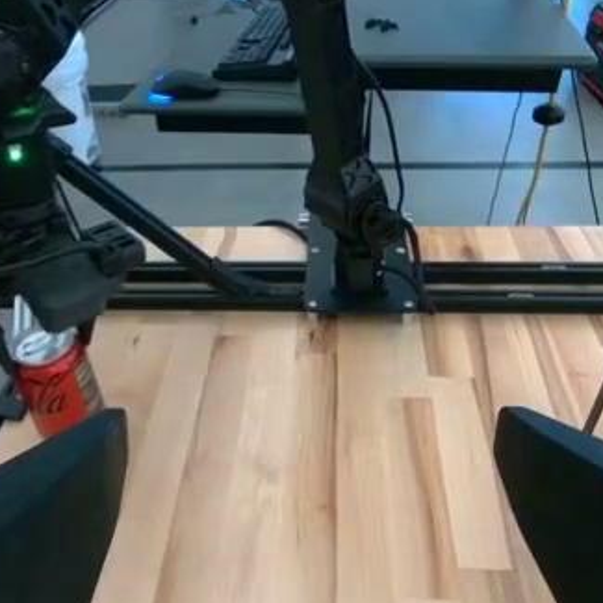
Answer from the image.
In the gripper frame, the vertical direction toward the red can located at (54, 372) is down.
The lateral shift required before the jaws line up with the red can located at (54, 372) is 182 millimeters to the left.
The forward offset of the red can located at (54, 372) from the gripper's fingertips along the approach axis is 352 millimeters.
